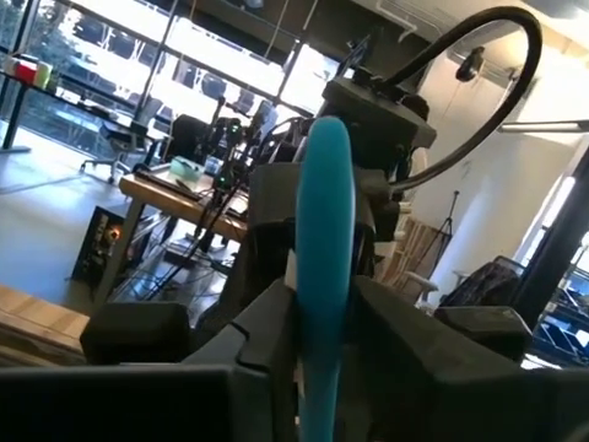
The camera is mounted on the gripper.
From the camera's point of view, is the blue spoon @ (324,233) more than 0.1 feet away?
A. No
B. Yes
B. Yes
From the camera's viewpoint, is the spot at pixel (41,270) closer in than the spot at pixel (565,103)?
A. No
B. Yes
B. Yes
Could you check which is nearer to the camera, the spot at pixel (492,171) or the spot at pixel (19,165)?
A. the spot at pixel (19,165)
B. the spot at pixel (492,171)
A. the spot at pixel (19,165)
camera to the spot at pixel (196,21) distance pls
A. 9 feet
B. 5 feet
C. 14 feet
C. 14 feet
At what distance from the camera does the spot at pixel (452,113) appear?
A. 9 feet
B. 22 feet
C. 14 feet
C. 14 feet
Quick one: depth of the spot at pixel (561,144)?
A. 13 feet
B. 7 feet
A. 13 feet
